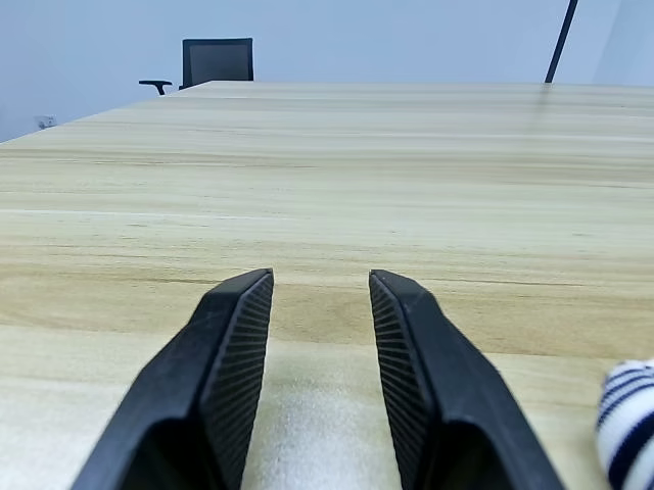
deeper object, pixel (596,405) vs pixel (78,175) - pixel (78,175)
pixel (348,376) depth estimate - 3.9 in
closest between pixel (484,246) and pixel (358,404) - pixel (358,404)
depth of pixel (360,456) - 3.2 in
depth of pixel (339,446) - 3.3 in
